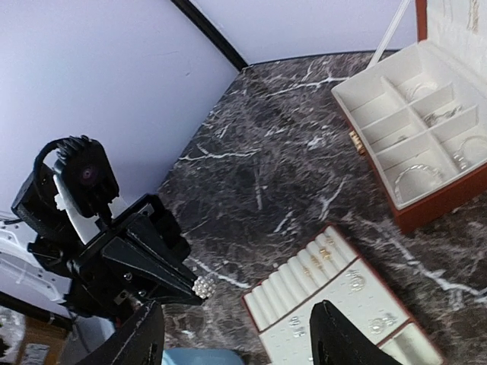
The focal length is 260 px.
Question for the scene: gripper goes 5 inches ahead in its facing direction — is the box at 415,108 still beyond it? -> Yes
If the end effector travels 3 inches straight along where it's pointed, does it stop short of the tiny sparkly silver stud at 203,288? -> No
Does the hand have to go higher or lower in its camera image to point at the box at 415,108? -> Up
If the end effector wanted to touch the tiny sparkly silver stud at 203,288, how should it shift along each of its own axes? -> 0.8 inches left; 1.6 inches down; 1.9 inches forward
